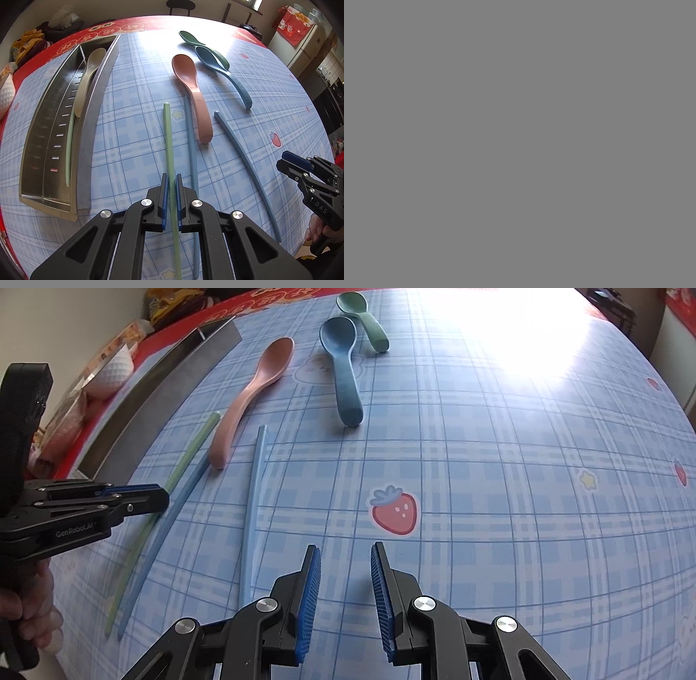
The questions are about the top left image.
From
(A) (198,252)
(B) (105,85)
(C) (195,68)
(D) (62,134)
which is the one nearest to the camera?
(A) (198,252)

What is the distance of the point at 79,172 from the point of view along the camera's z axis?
89 mm

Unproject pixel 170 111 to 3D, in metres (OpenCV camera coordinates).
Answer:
(0.000, -0.039, 0.161)

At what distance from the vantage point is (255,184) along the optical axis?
13.8cm

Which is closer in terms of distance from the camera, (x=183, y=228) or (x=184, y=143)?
(x=183, y=228)

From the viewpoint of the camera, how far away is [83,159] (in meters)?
0.101

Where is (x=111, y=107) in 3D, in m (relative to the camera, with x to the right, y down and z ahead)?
(-0.076, -0.047, 0.155)

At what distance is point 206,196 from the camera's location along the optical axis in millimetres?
128

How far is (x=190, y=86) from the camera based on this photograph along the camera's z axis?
160 mm

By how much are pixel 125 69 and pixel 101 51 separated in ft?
0.227

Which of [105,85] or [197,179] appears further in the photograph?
[105,85]

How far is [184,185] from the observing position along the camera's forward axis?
0.429 feet

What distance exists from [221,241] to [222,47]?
1.244ft

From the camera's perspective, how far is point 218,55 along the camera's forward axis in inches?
8.08

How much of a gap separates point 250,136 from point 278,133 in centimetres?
7.6

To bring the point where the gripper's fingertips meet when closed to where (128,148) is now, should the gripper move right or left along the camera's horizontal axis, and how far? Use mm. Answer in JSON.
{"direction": "left", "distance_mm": 45}

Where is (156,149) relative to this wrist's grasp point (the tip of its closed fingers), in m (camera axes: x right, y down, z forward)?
(-0.015, -0.029, 0.011)

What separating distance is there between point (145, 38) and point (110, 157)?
286 millimetres

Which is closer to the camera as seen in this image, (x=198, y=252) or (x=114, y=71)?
(x=198, y=252)

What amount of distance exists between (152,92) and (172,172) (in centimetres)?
10.9

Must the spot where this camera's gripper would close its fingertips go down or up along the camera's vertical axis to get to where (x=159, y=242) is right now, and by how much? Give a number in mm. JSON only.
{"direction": "down", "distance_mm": 65}

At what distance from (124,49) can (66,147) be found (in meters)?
0.219

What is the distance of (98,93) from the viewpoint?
0.445ft

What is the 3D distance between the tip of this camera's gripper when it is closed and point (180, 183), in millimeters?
28

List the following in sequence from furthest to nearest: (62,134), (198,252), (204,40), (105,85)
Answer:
(204,40) > (105,85) > (62,134) > (198,252)

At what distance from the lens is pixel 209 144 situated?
0.493ft

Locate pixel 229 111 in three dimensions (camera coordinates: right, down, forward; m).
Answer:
(0.083, -0.046, 0.174)
